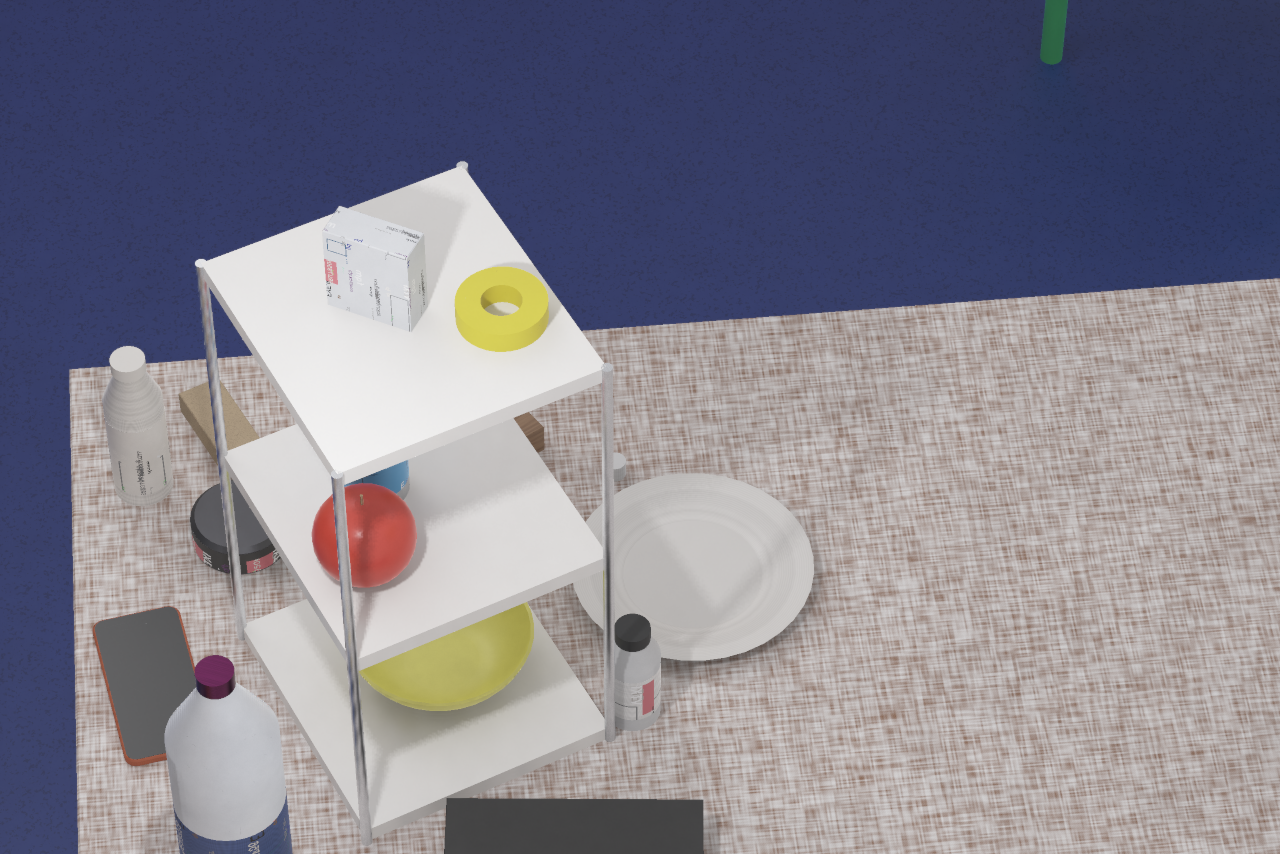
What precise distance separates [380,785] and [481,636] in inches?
6.76

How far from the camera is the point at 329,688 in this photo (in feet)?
11.564

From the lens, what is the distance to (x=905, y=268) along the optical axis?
511.2 cm

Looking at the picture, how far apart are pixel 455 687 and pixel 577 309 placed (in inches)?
62.58

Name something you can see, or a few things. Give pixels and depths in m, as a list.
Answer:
- box [375,268]: 3.152 m
- plate [703,564]: 3.628 m

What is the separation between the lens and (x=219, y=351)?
16.475 ft

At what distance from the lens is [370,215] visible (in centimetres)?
327.1

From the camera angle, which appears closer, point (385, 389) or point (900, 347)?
point (385, 389)

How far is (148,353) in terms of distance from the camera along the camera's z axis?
16.467ft

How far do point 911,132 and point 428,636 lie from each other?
211.0cm

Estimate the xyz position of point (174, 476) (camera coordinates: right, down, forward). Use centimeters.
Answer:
(-40.8, 4.3, 369.9)

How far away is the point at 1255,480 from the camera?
3.697 meters

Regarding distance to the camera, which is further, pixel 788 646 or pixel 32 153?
pixel 32 153

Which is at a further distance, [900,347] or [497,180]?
[497,180]

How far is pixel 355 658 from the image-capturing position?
325.4 centimetres

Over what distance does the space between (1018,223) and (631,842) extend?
1.920m

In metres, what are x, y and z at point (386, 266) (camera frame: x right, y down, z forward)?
(-0.189, -0.120, 3.144)

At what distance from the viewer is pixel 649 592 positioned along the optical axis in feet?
11.835
